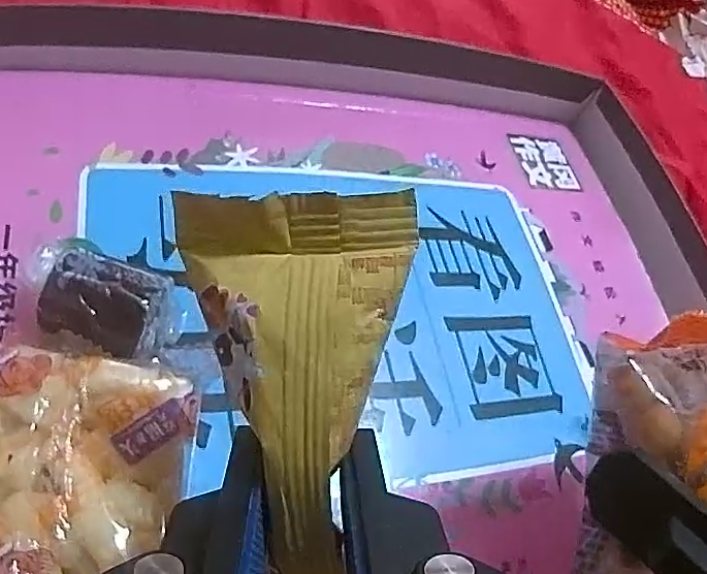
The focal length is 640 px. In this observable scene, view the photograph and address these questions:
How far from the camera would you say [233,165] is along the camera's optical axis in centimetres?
21.7

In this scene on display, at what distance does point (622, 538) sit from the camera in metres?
0.126

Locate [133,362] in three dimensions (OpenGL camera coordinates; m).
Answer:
(-0.050, -0.017, -0.138)

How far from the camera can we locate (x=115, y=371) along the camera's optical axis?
0.436 ft

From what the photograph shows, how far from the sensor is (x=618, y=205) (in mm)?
280

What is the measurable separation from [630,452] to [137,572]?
10.2 cm

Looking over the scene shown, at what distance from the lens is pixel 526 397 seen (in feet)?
0.672

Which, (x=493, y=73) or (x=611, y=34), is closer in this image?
(x=493, y=73)

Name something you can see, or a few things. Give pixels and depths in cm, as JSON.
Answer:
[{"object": "yellow puffed-snack bag", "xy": [62, 474], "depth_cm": 11.5}, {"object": "dark wrapped chocolate", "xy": [98, 298], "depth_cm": 14.4}, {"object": "gold snack packet", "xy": [299, 319], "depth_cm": 10.1}]

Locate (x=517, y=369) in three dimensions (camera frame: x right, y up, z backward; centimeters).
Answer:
(5.6, -2.8, -21.1)

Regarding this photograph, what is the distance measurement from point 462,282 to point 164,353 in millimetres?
111

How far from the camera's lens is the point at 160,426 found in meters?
0.130

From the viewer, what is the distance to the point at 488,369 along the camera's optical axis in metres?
0.206

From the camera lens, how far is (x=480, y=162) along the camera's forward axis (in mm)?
265

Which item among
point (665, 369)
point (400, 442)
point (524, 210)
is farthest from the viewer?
point (524, 210)

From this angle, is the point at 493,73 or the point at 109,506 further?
the point at 493,73

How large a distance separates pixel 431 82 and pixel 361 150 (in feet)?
0.180

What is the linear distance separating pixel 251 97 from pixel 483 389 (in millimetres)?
140
